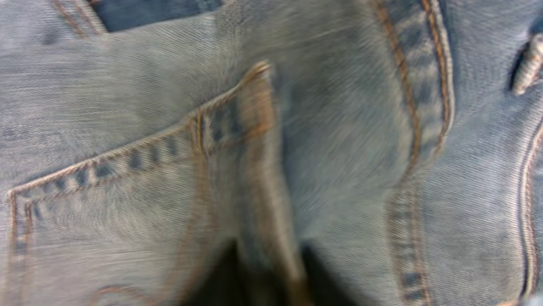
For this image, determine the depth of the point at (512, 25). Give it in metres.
0.094 metres

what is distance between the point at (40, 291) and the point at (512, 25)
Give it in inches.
7.9 inches

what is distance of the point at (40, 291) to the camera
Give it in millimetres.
108 millimetres

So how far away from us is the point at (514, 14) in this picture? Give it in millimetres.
93 millimetres

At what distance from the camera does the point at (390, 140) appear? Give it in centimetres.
10.0 centimetres

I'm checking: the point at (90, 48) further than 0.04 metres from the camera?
Yep

